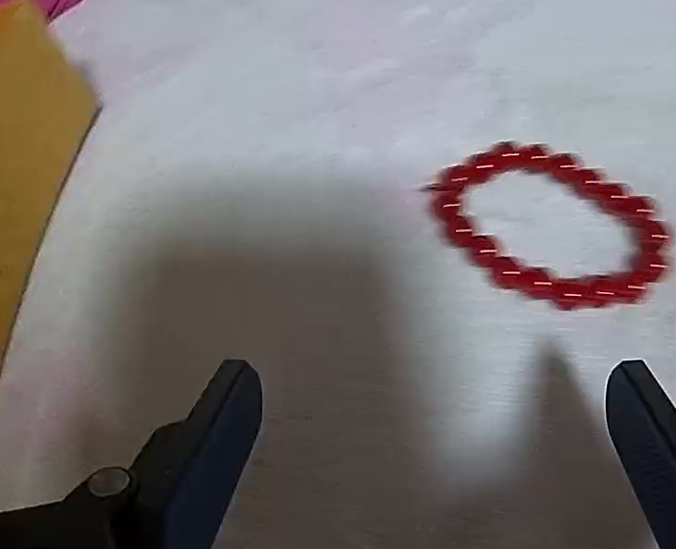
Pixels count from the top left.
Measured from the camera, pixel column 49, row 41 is 18.9 centimeters away.
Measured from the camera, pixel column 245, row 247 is 17.0 centimeters away.
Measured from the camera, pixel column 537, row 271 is 14.4 centimeters away.
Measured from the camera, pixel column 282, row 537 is 12.3 centimeters away.
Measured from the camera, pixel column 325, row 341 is 14.8 centimeters away.
